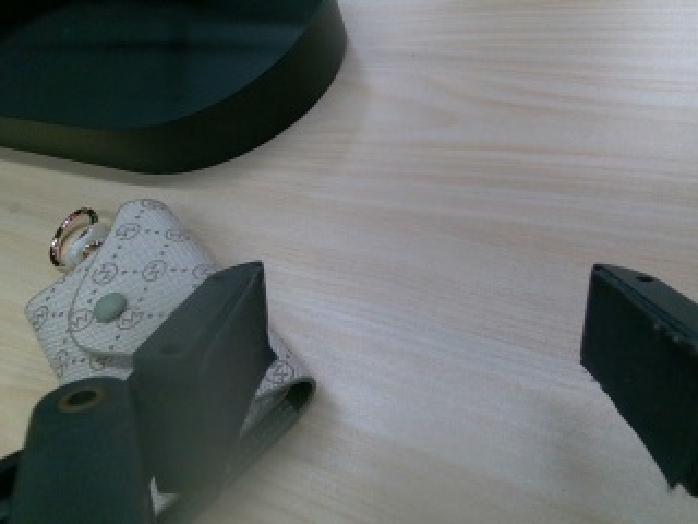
- Find the distance between the surface at <461, 463> and the surface at <443, 311>. Use a full sentence.
- The Euclidean distance from the surface at <461, 463> to the surface at <443, 311> measures 47 mm.
- What's the camera depth reading for the surface at <426, 167>? Tell me briefly.
- The surface at <426, 167> sits 189 mm from the camera.
- please estimate depth for the surface at <443, 311>
Use a full sentence.
- Looking through the camera, the surface at <443, 311> is about 155 mm away.
- Camera distance of the surface at <646, 409>? Use a full sentence.
- In camera coordinates, the surface at <646, 409> has a depth of 75 mm.
- The surface at <463, 204> or the surface at <461, 463>: which one is nearer the camera? Use a full sentence.
- Weighing the surface at <463, 204> against the surface at <461, 463> for camera distance, the nearer is the surface at <461, 463>.
- Give the 3D distance separating the surface at <646, 409> and the surface at <585, 241>. Use a full sentence.
- Measured in 3D, the distance from the surface at <646, 409> to the surface at <585, 241> is 90 mm.
- How far does the camera sit from the surface at <618, 247>? Use a full sentence.
- From the lens, the surface at <618, 247> is about 149 mm away.
